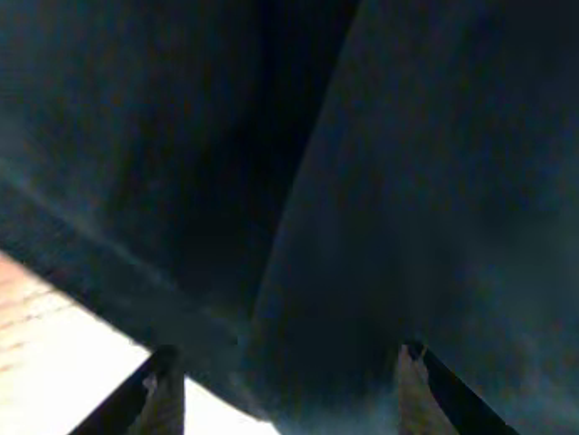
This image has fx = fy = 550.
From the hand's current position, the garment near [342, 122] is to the right.
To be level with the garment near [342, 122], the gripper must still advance 4 centimeters.
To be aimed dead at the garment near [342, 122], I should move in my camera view up.
